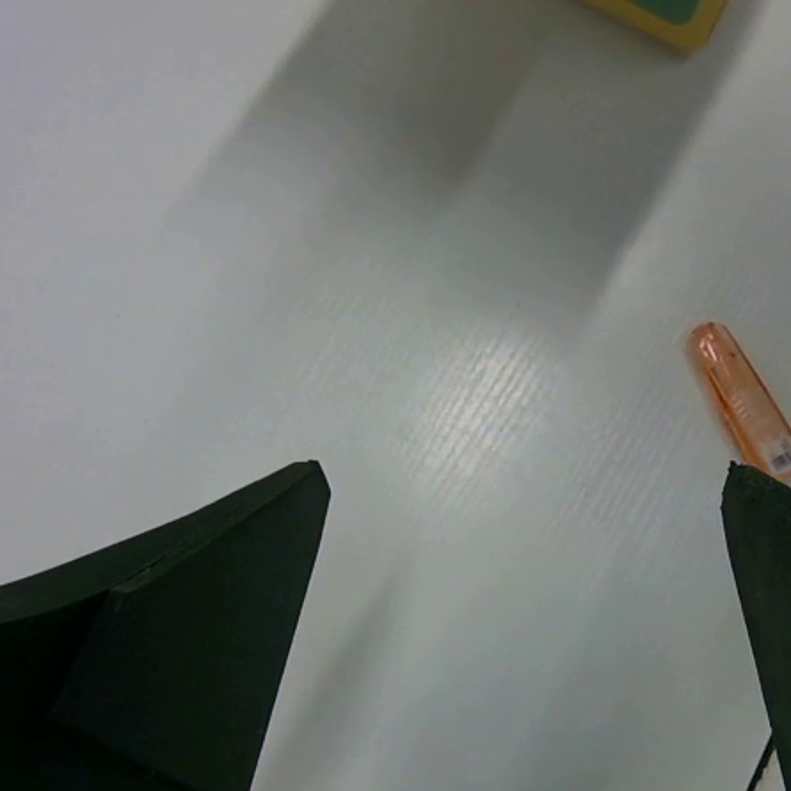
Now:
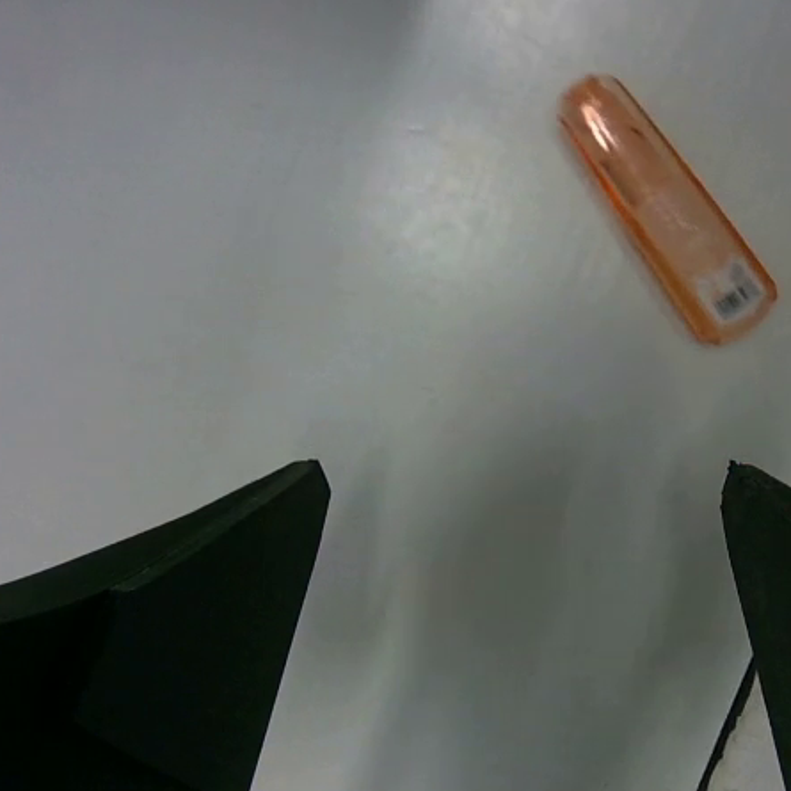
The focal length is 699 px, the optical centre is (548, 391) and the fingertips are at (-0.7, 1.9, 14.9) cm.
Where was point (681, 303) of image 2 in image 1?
[750, 457]
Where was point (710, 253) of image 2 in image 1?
[769, 429]
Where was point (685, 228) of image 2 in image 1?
[755, 413]
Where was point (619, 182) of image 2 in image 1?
[720, 381]
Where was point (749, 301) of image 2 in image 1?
out of view
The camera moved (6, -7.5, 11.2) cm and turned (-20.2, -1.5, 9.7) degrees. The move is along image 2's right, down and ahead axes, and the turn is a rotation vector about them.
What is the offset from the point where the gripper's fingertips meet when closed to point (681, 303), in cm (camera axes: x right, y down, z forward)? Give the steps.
Match in image 1: (750, 457)
Lens distortion: small
Without the rotation = (750, 457) rotated by (20.2, 1.5, -9.7) degrees = (765, 168)
Disparity in y = 168 - 303 = -135 px
Pixels from centre = 168 - 391 = -223 px
Depth = (focal length * move down - pixels from centre * move ahead) / disparity = (699 * (-7.5) - (-223) * 11.2) / (-135) = (-5242.5 - (-2497.6)) / (-135) = -2744.9 / (-135) = 20.3 cm
Right of the camera = (x - centre x) * depth / focal length = (681 - 548) * 20.3 / 699 = 3.9 cm
Down from the camera = (y - centre y) * depth / focal length = (303 - 391) * 20.3 / 699 = -2.6 cm
Offset = (right, down, depth) - fingertips = (3.9, -2.6, 20.3) - (-0.7, 1.9, 14.9) = (4.6, -4.5, 5.4) cm
Is that point where the fingertips would close? no
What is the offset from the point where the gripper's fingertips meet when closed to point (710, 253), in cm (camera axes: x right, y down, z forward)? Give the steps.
Match in image 1: (769, 429)
Lens distortion: small
Without the rotation = (769, 429) rotated by (20.2, 1.5, -9.7) degrees = (784, 133)
Disparity in y = 133 - 253 = -120 px
Pixels from centre = 133 - 391 = -258 px
Depth = (focal length * move down - pixels from centre * move ahead) / disparity = (699 * (-7.5) - (-258) * 11.2) / (-120) = (-5242.5 - (-2889.6)) / (-120) = -2352.9 / (-120) = 19.6 cm
Right of the camera = (x - centre x) * depth / focal length = (710 - 548) * 19.6 / 699 = 4.5 cm
Down from the camera = (y - centre y) * depth / focal length = (253 - 391) * 19.6 / 699 = -3.9 cm
Offset = (right, down, depth) - fingertips = (4.5, -3.9, 19.6) - (-0.7, 1.9, 14.9) = (5.2, -5.8, 4.7) cm
Is that point where the fingertips would close? no
